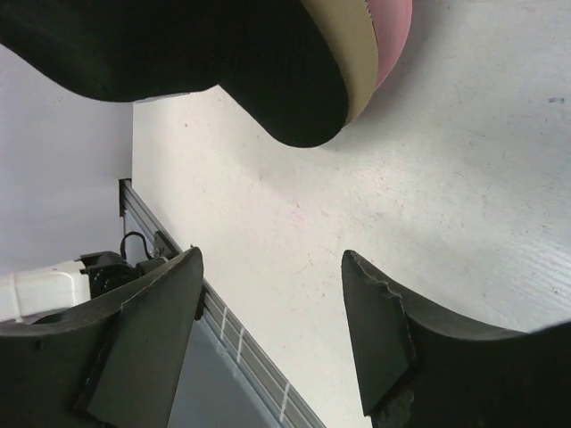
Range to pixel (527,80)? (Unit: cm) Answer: 18.8 centimetres
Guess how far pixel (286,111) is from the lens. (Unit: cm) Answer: 22.3 centimetres
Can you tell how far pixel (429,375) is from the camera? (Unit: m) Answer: 0.062 metres
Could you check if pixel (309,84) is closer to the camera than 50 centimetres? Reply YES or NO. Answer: YES
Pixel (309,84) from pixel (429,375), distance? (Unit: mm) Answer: 172 millimetres
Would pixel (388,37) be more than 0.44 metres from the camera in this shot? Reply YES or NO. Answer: NO
